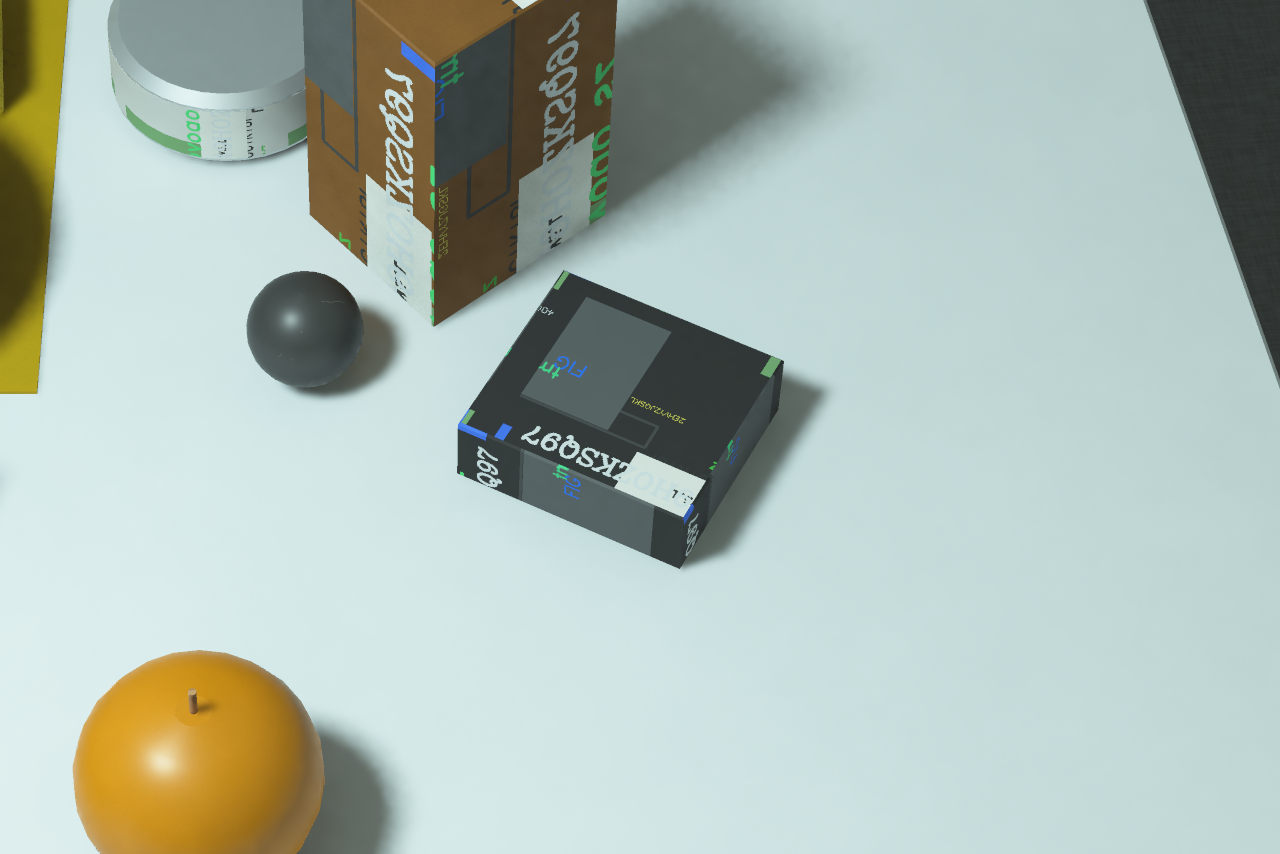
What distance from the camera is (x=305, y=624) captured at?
1250 mm

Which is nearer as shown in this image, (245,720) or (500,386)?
(245,720)

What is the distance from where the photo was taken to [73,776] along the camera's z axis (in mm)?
1162

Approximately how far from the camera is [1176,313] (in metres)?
1.350

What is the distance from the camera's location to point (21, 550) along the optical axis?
1.264m

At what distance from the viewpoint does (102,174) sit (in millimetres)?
1367

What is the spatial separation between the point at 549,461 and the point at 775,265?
14.0 cm

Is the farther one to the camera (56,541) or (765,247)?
(765,247)

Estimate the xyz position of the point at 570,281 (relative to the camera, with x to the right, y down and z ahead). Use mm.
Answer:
(-24, -50, 1309)

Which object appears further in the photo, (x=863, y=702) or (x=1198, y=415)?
(x=1198, y=415)

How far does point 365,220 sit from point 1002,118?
245 millimetres

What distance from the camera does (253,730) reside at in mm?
1144

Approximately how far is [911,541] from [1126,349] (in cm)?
11.7

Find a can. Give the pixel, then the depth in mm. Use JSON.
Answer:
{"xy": [211, 74], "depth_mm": 1352}

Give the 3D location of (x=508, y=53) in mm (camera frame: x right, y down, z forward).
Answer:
(-43, -123, 1252)

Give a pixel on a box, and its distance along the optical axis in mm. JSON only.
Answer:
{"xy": [620, 418], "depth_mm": 1273}

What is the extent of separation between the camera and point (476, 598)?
4.134 feet

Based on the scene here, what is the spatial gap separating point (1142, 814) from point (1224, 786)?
0.097 feet

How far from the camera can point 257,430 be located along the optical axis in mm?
1299
